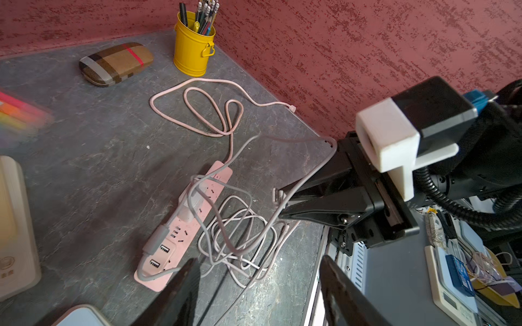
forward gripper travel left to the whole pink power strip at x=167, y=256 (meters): 0.122
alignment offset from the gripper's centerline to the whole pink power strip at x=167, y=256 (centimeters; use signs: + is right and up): (-13.6, -15.3)
